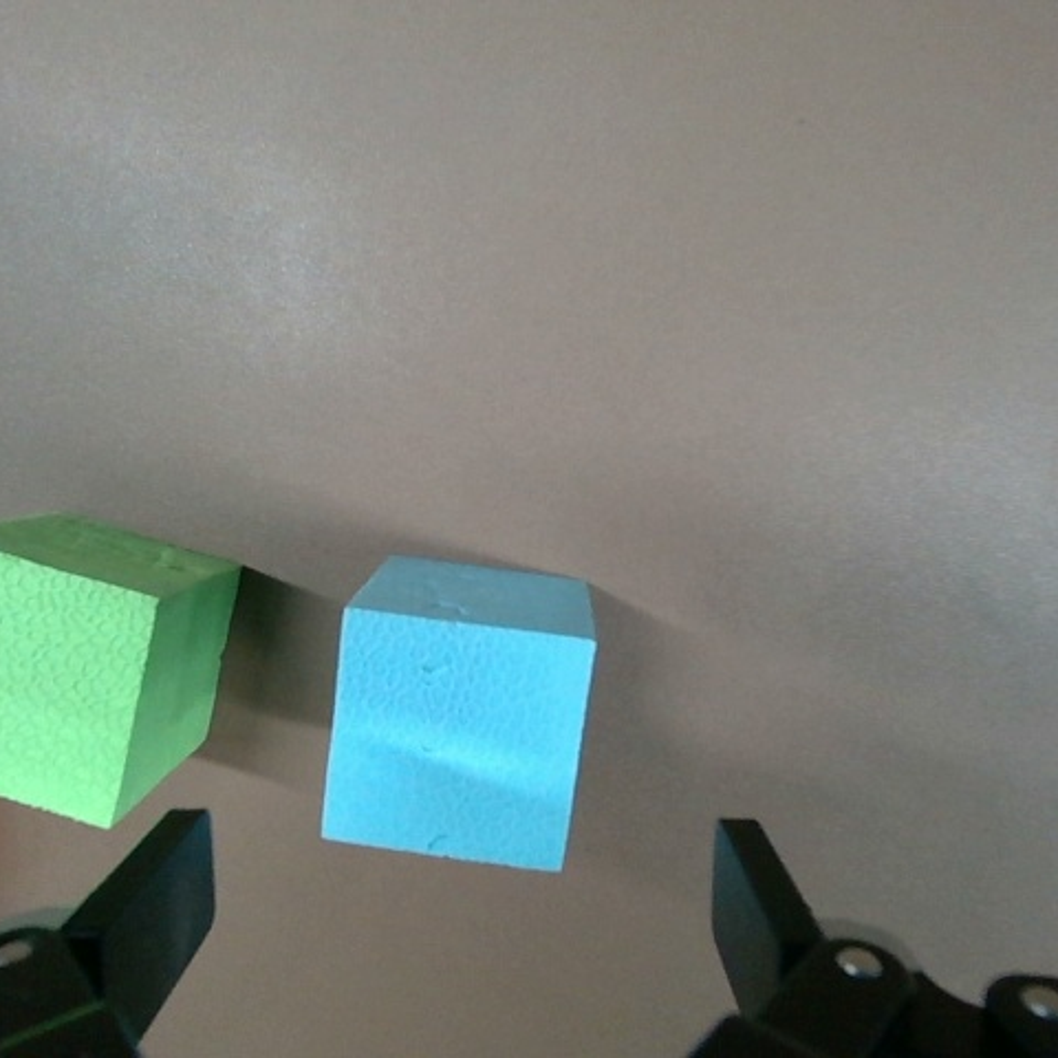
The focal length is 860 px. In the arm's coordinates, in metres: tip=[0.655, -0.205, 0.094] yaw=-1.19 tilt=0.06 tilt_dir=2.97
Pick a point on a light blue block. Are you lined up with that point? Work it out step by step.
Light blue block: pixel (461, 710)
Where the gripper would land: (479, 779)
Gap right in the picture ~ -0.003 m
Gap up in the picture ~ 0.016 m
Picture right, in the arm's axes = (cos(yaw), sin(yaw)) = (cos(-1.19), sin(-1.19)) = (0.372, -0.928)
Picture up, in the arm's axes = (-sin(yaw), cos(yaw)) = (0.928, 0.372)
Move = gap right * picture right + gap up * picture up = -0.003 * (0.372, -0.928) + 0.016 * (0.928, 0.372) = (0.014, 0.009) m
Goal = tip + move = (0.655, -0.205) + (0.014, 0.009) = (0.669, -0.196) m
Length of the move = sqrt(0.014**2 + 0.009**2) = 0.017 m
Lined up (within 0.02 m)? 0.017 < 0.02, so yes
